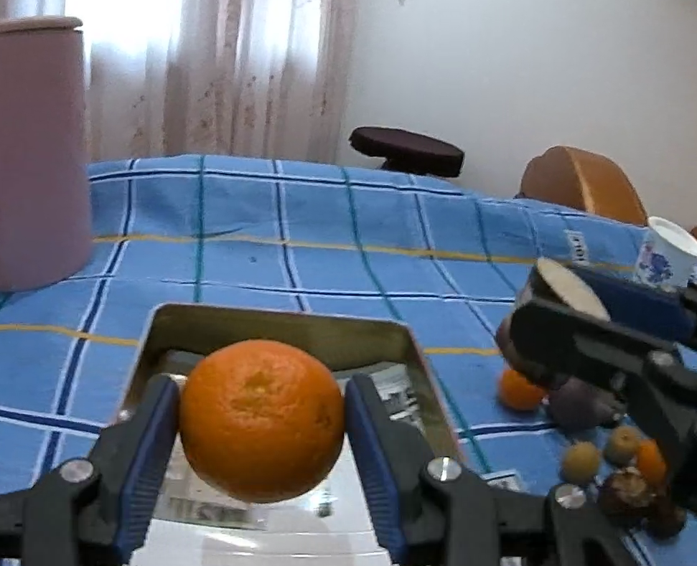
Who is nearer to the camera, the orange at (261,420) or the tin at (418,352)?

the orange

What's the distance from my viewpoint to the surface at (487,486)? I need it in mm. A rough figure will do.

76 mm

Between the surface at (146,467) and the surface at (520,250), which is further from where the shot was taken?

the surface at (520,250)

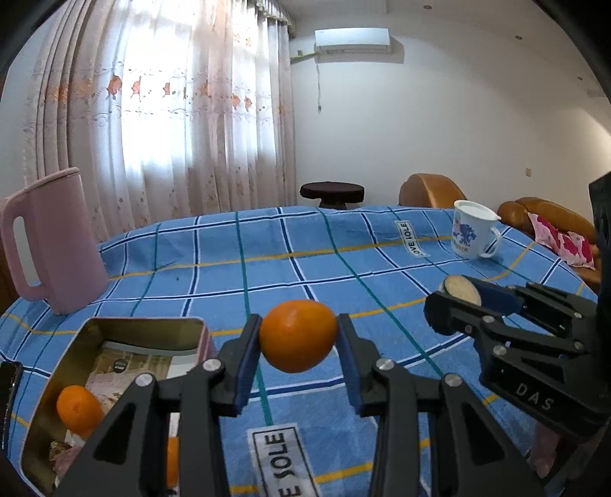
Who is nearer to the camera, the open gold tin at (145,325) or the dark stool at (331,193)?

the open gold tin

What's the distance from my viewpoint to the surface at (435,276)? I need it in mm. A rough figure will do.

316 mm

Between the surface at (302,359) and the surface at (416,104), which is further from where the shot was taken?

the surface at (416,104)

